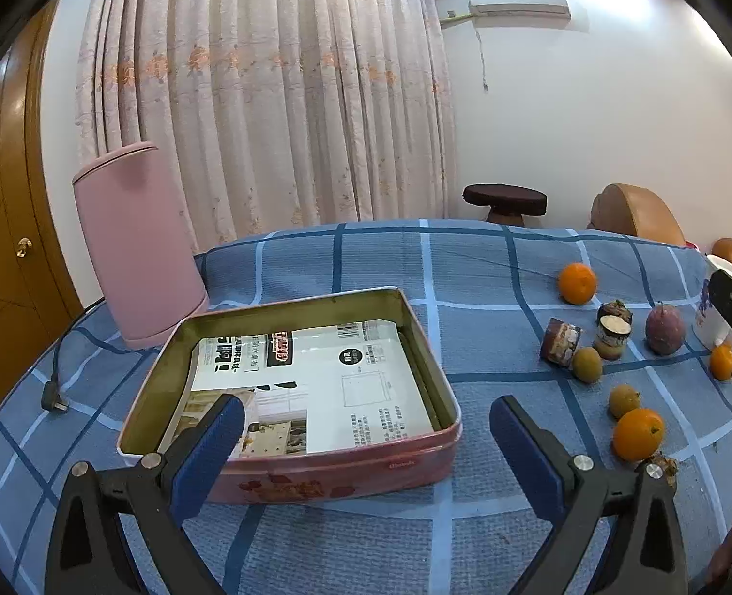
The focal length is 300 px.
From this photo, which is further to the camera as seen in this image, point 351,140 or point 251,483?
point 351,140

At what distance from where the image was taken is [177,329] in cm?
22.0

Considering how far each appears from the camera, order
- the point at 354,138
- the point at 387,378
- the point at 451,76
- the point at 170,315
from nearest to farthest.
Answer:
the point at 387,378 → the point at 170,315 → the point at 354,138 → the point at 451,76

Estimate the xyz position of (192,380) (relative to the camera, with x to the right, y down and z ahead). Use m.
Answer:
(-0.154, 0.072, 0.224)

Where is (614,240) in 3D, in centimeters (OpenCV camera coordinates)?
(34.5, -8.4, 30.1)

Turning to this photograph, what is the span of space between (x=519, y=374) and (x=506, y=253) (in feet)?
0.55

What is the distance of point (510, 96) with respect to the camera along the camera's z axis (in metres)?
1.80

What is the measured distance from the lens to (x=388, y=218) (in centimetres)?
175.0

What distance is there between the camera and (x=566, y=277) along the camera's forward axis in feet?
0.91

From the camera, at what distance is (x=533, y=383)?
0.646 ft

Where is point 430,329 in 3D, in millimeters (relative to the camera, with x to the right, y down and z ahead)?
(59, 29, 268)

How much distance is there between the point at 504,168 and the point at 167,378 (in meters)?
2.63

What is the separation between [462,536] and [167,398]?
0.736ft

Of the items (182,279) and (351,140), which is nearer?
(182,279)

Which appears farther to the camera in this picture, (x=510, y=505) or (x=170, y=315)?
(x=170, y=315)

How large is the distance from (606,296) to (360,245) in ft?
1.05

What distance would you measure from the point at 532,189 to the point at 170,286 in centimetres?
258.2

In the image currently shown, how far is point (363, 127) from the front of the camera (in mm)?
1369

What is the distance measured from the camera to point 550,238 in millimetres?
322

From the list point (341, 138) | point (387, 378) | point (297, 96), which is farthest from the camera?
point (341, 138)

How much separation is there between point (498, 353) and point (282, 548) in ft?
0.70

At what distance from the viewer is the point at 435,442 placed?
0.12 m

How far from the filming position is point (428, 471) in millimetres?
134
